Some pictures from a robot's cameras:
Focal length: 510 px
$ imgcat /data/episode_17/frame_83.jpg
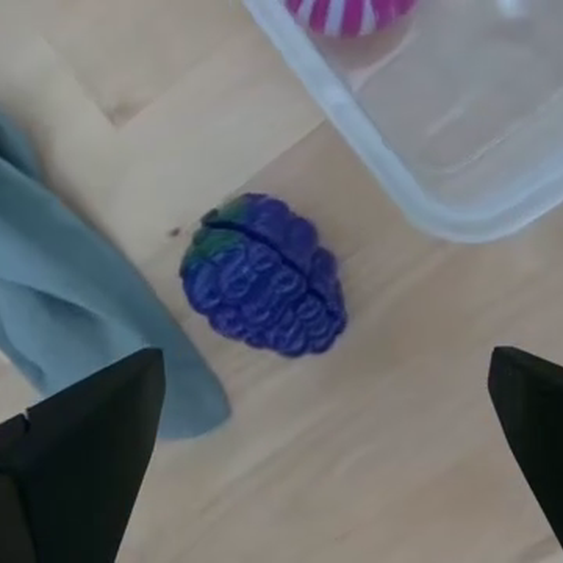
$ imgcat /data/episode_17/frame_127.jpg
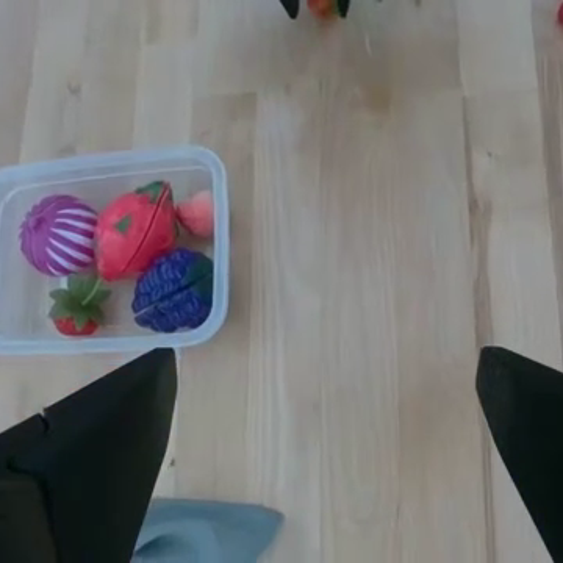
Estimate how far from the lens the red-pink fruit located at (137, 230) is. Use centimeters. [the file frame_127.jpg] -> Around 31.0 cm
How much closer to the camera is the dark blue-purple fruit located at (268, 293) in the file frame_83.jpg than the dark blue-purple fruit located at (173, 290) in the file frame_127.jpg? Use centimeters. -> 14.0 cm
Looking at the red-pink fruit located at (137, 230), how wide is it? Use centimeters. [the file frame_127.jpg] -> Around 5.2 cm
